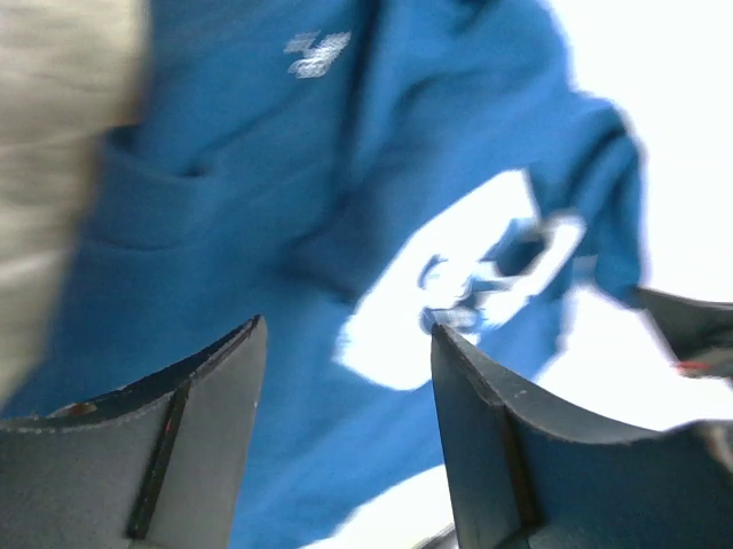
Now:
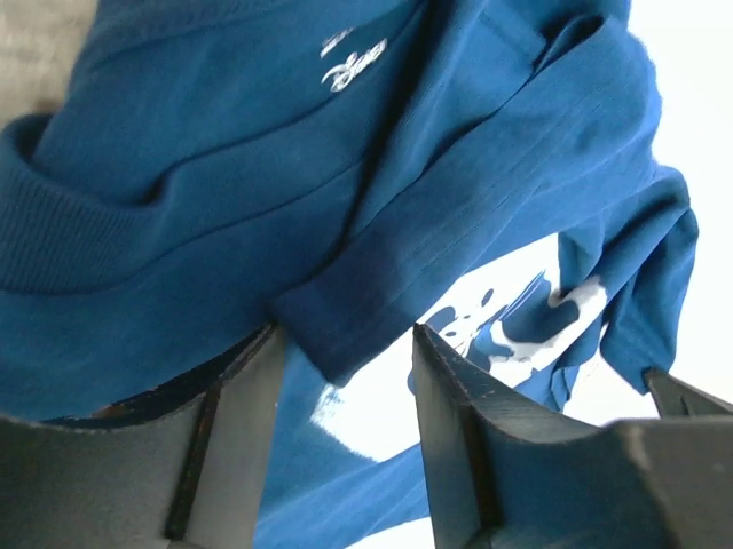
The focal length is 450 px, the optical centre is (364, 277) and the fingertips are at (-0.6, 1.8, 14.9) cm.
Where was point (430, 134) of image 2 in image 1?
[393, 99]
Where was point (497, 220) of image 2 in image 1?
[458, 158]
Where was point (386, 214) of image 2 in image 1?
[372, 169]
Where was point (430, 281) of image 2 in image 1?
[411, 215]
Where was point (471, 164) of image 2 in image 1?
[427, 117]
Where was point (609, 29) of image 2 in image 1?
out of view
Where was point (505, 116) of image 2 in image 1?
[447, 74]
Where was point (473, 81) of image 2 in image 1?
[417, 51]
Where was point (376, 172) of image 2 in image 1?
[355, 137]
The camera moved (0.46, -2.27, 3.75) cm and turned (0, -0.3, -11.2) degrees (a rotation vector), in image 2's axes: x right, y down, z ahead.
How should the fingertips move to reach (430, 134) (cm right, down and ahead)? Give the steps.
In image 1: (393, 99)
Lens distortion: small
Without the rotation = (393, 99) rotated by (0, 0.3, 11.2) degrees = (429, 108)
Disparity in y = 108 - 134 = -26 px
Pixels from centre = 108 - 277 = -169 px
Depth = (focal length · move down - pixels from centre · move ahead) / disparity = (450 · (-2.27) - (-169) · 3.75) / (-26) = (-1021.5 - (-633.75)) / (-26) = -387.75 / (-26) = 14.9 cm
Right of the camera = (x - centre x) · depth / focal length = (430 - 364) · 14.9 / 450 = 2.2 cm
Down from the camera = (y - centre y) · depth / focal length = (134 - 277) · 14.9 / 450 = -4.7 cm
From the fingertips = (right, down, depth) - fingertips = (2.2, -4.7, 14.9) - (-0.6, 1.8, 14.9) = (2.8, -6.5, 0.0) cm
Would closing now pinch that exact spot? no
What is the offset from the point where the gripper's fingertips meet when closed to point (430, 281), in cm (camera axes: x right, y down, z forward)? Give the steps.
In image 1: (411, 215)
Lens distortion: small
Without the rotation = (411, 215) rotated by (0, 0.3, 11.2) degrees = (425, 226)
Disparity in y = 226 - 281 = -55 px
Pixels from centre = 226 - 277 = -51 px
Depth = (focal length · move down - pixels from centre · move ahead) / disparity = (450 · (-2.27) - (-51) · 3.75) / (-55) = (-1021.5 - (-191.25)) / (-55) = -830.25 / (-55) = 15.1 cm
Right of the camera = (x - centre x) · depth / focal length = (430 - 364) · 15.1 / 450 = 2.2 cm
Down from the camera = (y - centre y) · depth / focal length = (281 - 277) · 15.1 / 450 = 0.1 cm
From the fingertips = (right, down, depth) - fingertips = (2.2, 0.1, 15.1) - (-0.6, 1.8, 14.9) = (2.8, -1.7, 0.2) cm
Would closing now pinch that exact spot? maybe
